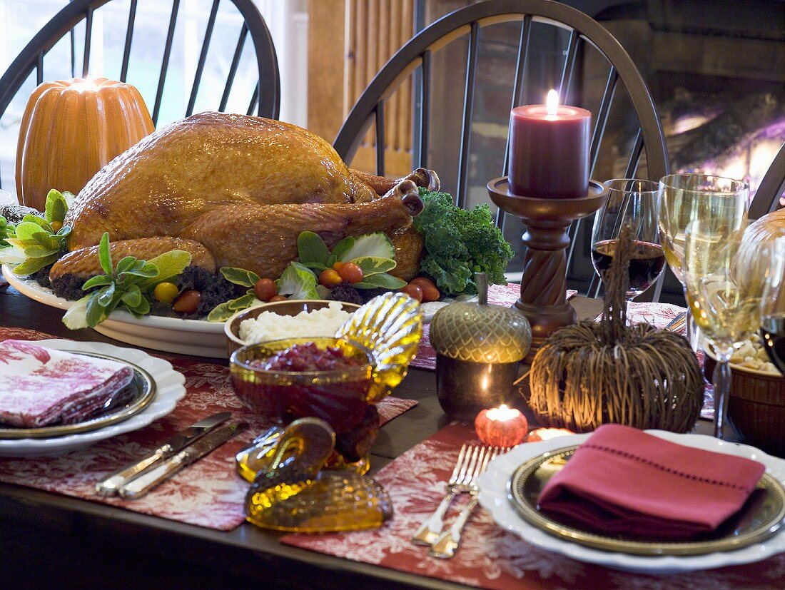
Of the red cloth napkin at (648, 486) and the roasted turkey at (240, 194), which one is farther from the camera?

The roasted turkey

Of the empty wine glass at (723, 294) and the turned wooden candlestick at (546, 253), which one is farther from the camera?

The turned wooden candlestick

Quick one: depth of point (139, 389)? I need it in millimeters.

1350 millimeters

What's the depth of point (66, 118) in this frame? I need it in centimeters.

200.1 centimeters

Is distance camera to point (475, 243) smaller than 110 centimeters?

No

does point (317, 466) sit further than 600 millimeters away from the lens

Yes

